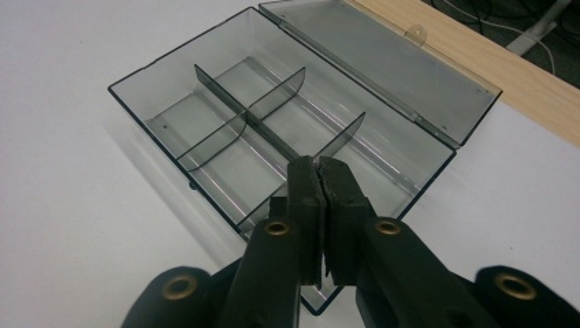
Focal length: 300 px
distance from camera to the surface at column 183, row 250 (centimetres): 18
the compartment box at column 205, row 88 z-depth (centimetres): 24
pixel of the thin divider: column 342, row 140
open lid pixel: column 382, row 62
